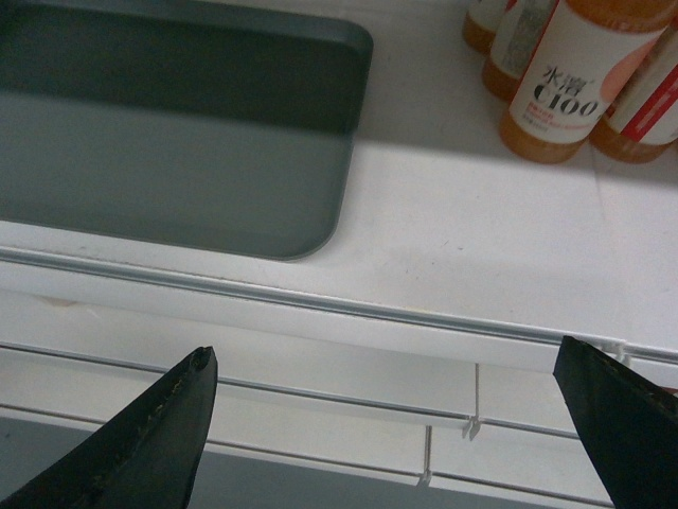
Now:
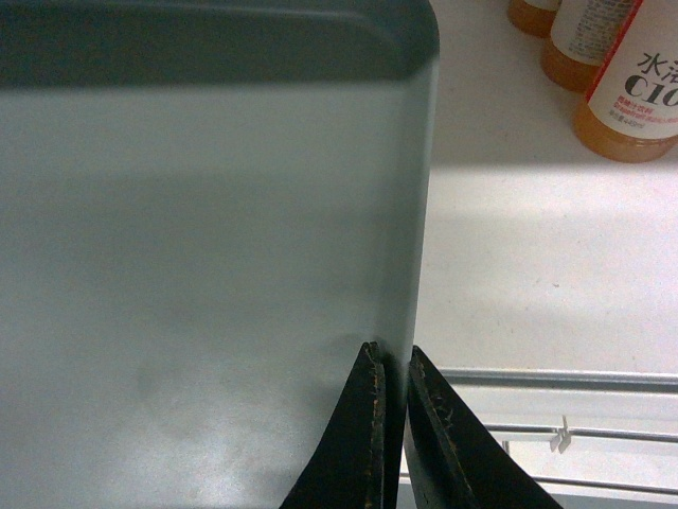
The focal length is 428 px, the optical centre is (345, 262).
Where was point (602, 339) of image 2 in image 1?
[489, 293]
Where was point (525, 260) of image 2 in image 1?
[438, 226]
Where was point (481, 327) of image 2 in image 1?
[391, 273]
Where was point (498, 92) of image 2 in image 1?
[442, 93]
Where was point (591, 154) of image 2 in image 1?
[509, 151]
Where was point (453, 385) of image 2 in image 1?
[361, 317]
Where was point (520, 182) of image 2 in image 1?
[446, 166]
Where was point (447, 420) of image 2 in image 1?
on the gripper
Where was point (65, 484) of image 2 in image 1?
out of view
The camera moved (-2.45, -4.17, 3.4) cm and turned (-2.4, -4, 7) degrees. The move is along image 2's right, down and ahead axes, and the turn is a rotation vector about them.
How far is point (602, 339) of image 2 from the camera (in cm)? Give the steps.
Match in image 1: (489, 293)
Lens distortion: small
Corrected for the turn = (489, 293) rotated by (2.4, 4, -7) degrees = (525, 256)
Shift in y = 256 − 339 = -83 px
Pixels from centre = 256 − 262 = -6 px
Depth = (focal length × move down − pixels from centre × move ahead) ÷ shift = (428 × (-4.17) − (-6) × 3.4) ÷ (-83) = (-1784.76 − (-20.4)) ÷ (-83) = -1764.36 ÷ (-83) = 21.3 cm
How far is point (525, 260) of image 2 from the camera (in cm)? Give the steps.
Match in image 1: (438, 226)
Lens distortion: small
Corrected for the turn = (438, 226) rotated by (2.4, 4, -7) degrees = (464, 194)
Shift in y = 194 − 260 = -66 px
Pixels from centre = 194 − 262 = -68 px
Depth = (focal length × move down − pixels from centre × move ahead) ÷ shift = (428 × (-4.17) − (-68) × 3.4) ÷ (-66) = (-1784.76 − (-231.2)) ÷ (-66) = -1553.56 ÷ (-66) = 23.5 cm
